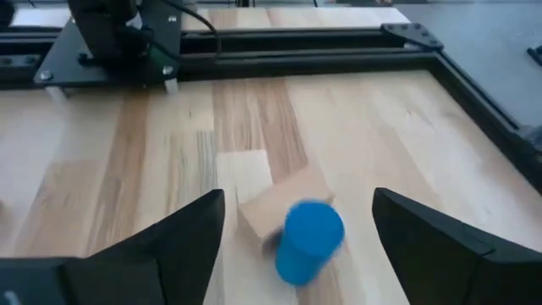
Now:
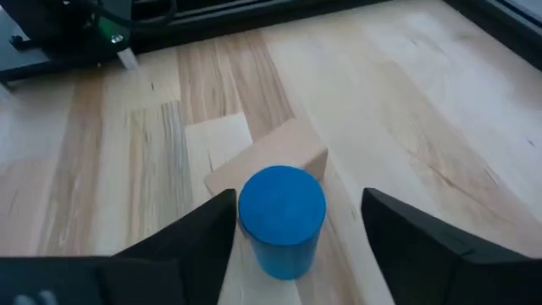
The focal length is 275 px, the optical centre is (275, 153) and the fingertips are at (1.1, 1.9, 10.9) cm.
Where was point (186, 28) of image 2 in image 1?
[224, 68]
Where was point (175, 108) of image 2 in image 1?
[209, 137]
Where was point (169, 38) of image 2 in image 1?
[207, 73]
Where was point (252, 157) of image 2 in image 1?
[273, 197]
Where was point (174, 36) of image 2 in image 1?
[211, 72]
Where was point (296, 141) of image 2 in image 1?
[311, 189]
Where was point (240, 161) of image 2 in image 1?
[264, 200]
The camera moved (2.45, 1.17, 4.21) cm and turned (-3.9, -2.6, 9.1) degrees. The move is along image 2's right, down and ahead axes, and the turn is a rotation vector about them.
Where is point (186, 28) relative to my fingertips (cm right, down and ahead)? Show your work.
In image 1: (224, 68)
Lens distortion: small
Without the rotation = (224, 68) rotated by (3.9, 2.6, -9.1) degrees = (221, 56)
Shift in x = 221 - 186 = 35 px
Pixels from centre = 221 - 275 = -54 px
Depth = (focal length * move right - pixels from centre * move ahead) / shift = (275 * 2.45 - (-54) * 4.21) / 35 = (673.75 - (-227.34)) / 35 = 901.09 / 35 = 25.7 cm
Right of the camera = (x - centre x) * depth / focal length = (186 - 275) * 25.7 / 275 = -8.3 cm
Down from the camera = (y - centre y) * depth / focal length = (28 - 153) * 25.7 / 275 = -11.7 cm
From the fingertips = (right, down, depth) - fingertips = (-8.3, -11.7, 25.7) - (1.1, 1.9, 10.9) = (-9.4, -13.6, 14.8) cm
Would the fingertips close on that exact spot? no
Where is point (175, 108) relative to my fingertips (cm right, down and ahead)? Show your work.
In image 1: (209, 137)
Lens distortion: small
Without the rotation = (209, 137) rotated by (3.9, 2.6, -9.1) degrees = (219, 128)
Shift in x = 219 - 175 = 44 px
Pixels from centre = 219 - 275 = -56 px
Depth = (focal length * move right - pixels from centre * move ahead) / shift = (275 * 2.45 - (-56) * 4.21) / 44 = (673.75 - (-235.76)) / 44 = 909.51 / 44 = 20.7 cm
Right of the camera = (x - centre x) * depth / focal length = (175 - 275) * 20.7 / 275 = -7.5 cm
Down from the camera = (y - centre y) * depth / focal length = (108 - 153) * 20.7 / 275 = -3.4 cm
From the fingertips = (right, down, depth) - fingertips = (-7.5, -3.4, 20.7) - (1.1, 1.9, 10.9) = (-8.6, -5.3, 9.8) cm
Would the fingertips close on that exact spot? no
